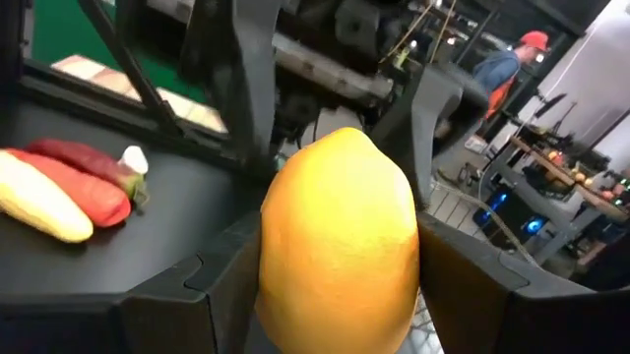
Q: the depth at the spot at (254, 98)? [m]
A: It's about 0.099 m away.
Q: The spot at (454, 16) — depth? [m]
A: The camera is 4.007 m from the spot at (454, 16).
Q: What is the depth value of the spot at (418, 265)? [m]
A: The spot at (418, 265) sits about 0.093 m away.
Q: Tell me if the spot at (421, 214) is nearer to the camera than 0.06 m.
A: Nope
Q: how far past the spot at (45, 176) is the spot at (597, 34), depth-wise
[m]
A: The spot at (597, 34) is farther by 3.530 m.
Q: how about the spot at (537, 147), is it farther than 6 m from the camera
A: Nope
